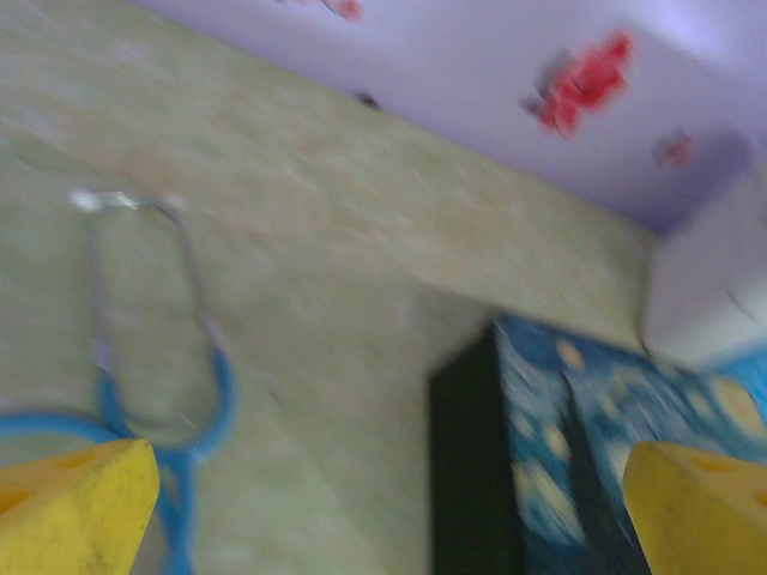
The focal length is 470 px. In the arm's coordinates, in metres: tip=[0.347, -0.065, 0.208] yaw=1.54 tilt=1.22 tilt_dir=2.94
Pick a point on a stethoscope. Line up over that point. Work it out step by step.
Stethoscope: at (176, 508)
Going straight down, the gripper lands at: (224, 561)
Error right in the picture ≈ -0.030 m
Error up in the picture ≈ 0.020 m
Picture right, in the arm's axes = (cos(yaw), sin(yaw)) = (cos(1.54), sin(1.54)) = (0.031, 1.000)
Picture up, in the arm's axes = (-sin(yaw), cos(yaw)) = (-1.000, 0.031)
Move = error right × picture right + error up × picture up = -0.030 × (0.031, 1.000) + 0.020 × (-1.000, 0.031) = (-0.021, -0.029) m
New position = tip + move = (0.347, -0.065) + (-0.021, -0.029) = (0.326, -0.094) m
Distance to move = √((-0.021)² + (-0.029)²) = 0.036 m
Lined up before the move (within 0.02 m)? 0.036 ≥ 0.02, so no
